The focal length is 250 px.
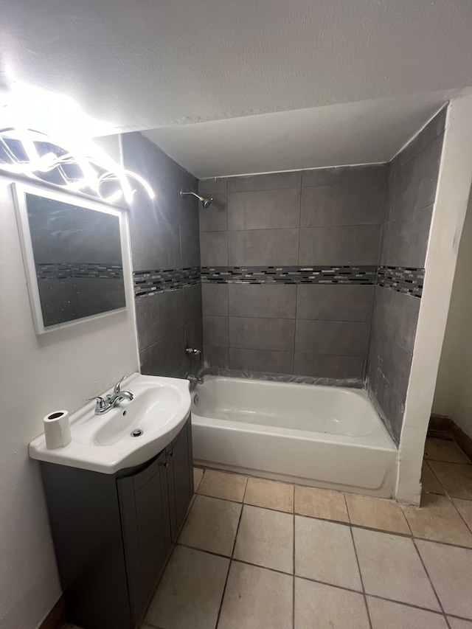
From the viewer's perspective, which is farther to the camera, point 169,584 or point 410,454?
point 410,454

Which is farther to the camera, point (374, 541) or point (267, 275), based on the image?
point (267, 275)

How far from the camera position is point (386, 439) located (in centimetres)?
156

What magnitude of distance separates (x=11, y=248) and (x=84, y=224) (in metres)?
0.33

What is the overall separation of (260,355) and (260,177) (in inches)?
61.3

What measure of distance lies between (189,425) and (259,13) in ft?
4.99

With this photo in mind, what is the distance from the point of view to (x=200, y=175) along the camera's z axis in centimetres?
210

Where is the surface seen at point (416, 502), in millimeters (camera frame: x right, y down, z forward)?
(1074, 1121, 1475)

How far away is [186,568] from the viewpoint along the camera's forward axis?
118 cm

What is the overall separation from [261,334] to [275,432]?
0.91m

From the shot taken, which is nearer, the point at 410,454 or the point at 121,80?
the point at 121,80

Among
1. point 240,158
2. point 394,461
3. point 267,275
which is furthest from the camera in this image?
point 267,275

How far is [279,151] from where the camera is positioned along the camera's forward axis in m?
1.67

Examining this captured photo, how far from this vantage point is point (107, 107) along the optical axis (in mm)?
798

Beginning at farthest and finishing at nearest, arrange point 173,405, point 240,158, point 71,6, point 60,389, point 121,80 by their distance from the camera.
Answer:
point 240,158
point 173,405
point 60,389
point 121,80
point 71,6

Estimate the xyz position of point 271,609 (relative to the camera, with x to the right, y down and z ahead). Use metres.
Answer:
(0.15, 1.24, 1.04)

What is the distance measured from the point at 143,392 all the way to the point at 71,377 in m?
0.36

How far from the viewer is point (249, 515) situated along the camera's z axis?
1424mm

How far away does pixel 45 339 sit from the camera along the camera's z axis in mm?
940

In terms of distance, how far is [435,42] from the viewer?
22.2 inches

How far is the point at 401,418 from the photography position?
146cm

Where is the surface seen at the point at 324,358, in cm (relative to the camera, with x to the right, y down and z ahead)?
(80, 40, 222)

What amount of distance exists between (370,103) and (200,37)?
1.00 meters
